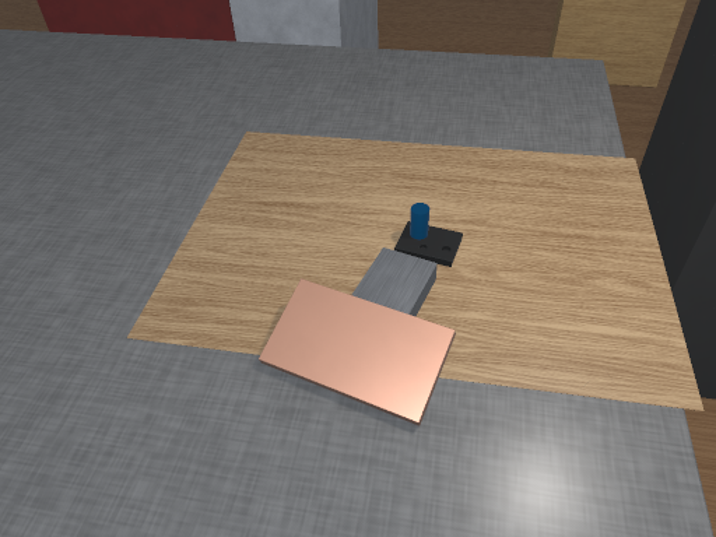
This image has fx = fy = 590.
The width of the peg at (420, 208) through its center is 0.9 inches.
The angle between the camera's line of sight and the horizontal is 44°.
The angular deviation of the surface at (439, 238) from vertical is 90°.
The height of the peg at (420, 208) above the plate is 1.5 inches.
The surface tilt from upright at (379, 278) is 90°.
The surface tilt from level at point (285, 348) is 18°.
